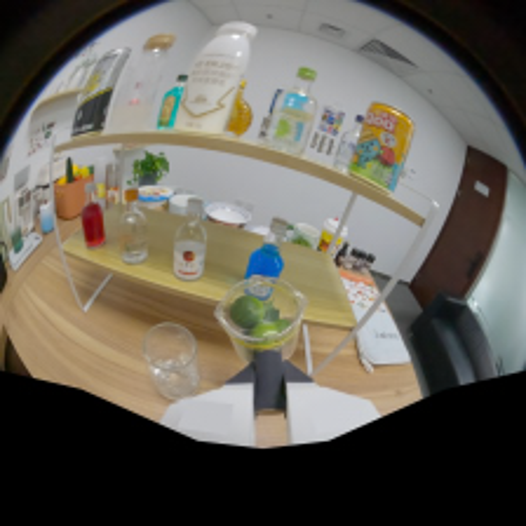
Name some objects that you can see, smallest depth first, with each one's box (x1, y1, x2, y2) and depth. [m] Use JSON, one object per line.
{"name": "clear glass bottle", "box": [268, 68, 317, 155], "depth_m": 0.137}
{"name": "yellow tin can", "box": [350, 103, 413, 193], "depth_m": 0.140}
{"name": "clear glass bottle", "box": [120, 188, 148, 265], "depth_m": 0.205}
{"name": "clear glass bottle", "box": [174, 197, 207, 279], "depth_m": 0.210}
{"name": "blue liquid bottle", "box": [244, 218, 286, 279], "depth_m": 0.223}
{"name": "clear glass bottle", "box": [225, 80, 254, 136], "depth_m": 0.227}
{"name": "clear glass bottle", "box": [333, 115, 364, 174], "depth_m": 0.229}
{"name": "clear drinking glass", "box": [143, 322, 200, 399], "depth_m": 0.252}
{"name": "white bowl", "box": [204, 202, 251, 228], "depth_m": 0.655}
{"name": "green potted plant", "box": [127, 150, 169, 186], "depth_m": 1.154}

